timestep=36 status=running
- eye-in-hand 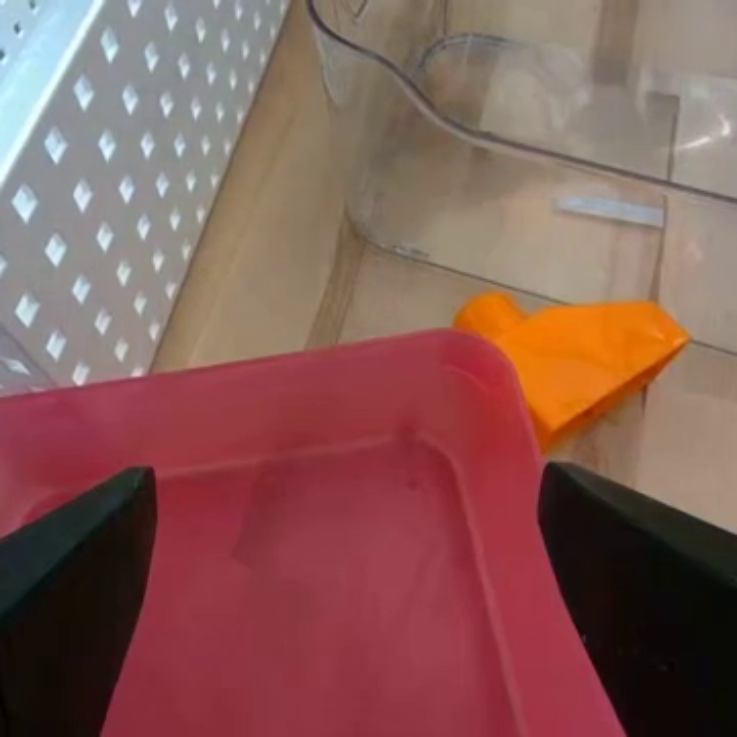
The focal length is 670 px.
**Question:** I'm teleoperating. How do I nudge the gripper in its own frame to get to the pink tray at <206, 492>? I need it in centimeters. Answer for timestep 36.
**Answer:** Left by 4.3 cm, down by 7.0 cm and forward by 12.1 cm

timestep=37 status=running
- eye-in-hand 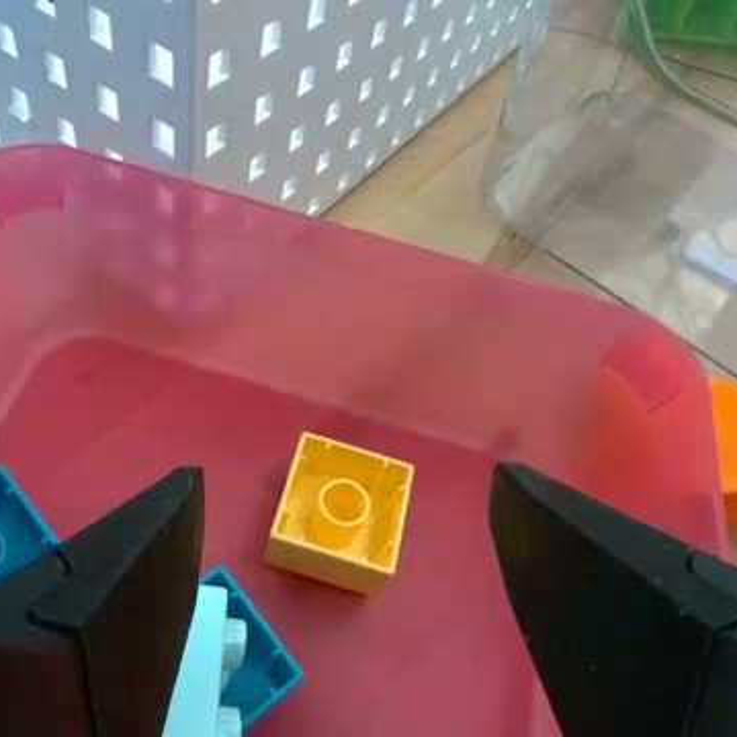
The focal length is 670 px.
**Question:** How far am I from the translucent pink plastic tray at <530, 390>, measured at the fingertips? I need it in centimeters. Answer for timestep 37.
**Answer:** About 10.3 cm

